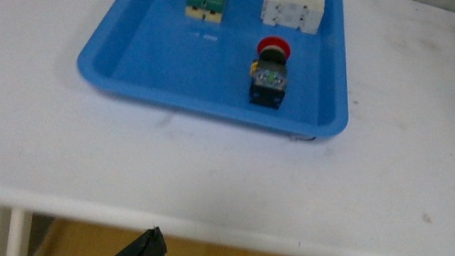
<question>Where, left or right, would the blue tray at 148,53 be in a left-right mirrored copy of the picture?</question>
<answer>Right</answer>
<question>What sign is the blue tray at 148,53's horizontal offset from centre if rightward counts as positive, negative or positive?</question>
<answer>Negative</answer>
